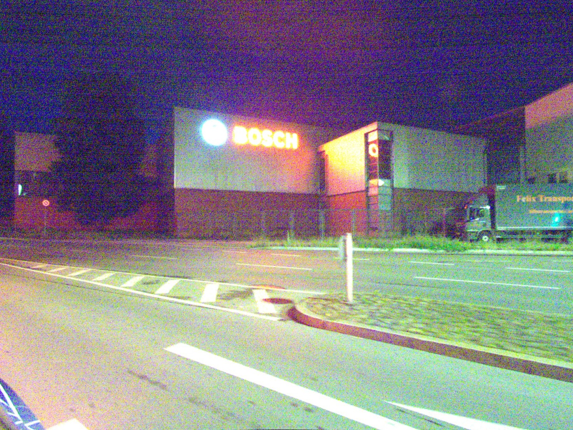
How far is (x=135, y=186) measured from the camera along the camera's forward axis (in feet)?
124

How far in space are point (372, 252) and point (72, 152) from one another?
31754 millimetres

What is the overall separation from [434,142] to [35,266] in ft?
103

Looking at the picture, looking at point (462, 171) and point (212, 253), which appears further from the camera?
point (462, 171)

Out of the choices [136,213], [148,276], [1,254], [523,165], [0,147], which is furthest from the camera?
[0,147]

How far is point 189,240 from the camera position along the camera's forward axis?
3010 centimetres

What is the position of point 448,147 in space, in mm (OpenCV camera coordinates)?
(15149, -6158, 33442)

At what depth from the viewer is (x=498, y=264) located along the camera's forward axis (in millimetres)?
12051

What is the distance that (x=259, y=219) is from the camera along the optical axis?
3579 cm

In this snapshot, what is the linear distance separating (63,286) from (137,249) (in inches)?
443

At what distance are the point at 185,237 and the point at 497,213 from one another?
975 inches

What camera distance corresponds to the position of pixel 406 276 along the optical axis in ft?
30.4

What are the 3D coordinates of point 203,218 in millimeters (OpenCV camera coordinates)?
(-7716, 330, 33352)

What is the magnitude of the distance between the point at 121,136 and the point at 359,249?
1154 inches

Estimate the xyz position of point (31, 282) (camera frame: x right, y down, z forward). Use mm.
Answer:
(-6404, 1658, 8977)

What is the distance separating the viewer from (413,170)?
103ft

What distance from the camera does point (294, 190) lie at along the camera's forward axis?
123 ft

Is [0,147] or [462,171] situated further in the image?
[0,147]

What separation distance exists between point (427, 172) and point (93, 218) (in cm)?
3349

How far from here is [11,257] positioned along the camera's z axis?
1541 cm

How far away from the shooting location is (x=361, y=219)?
1250 inches

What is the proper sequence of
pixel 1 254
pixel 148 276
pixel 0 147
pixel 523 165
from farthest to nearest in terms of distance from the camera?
pixel 0 147 > pixel 523 165 > pixel 1 254 > pixel 148 276
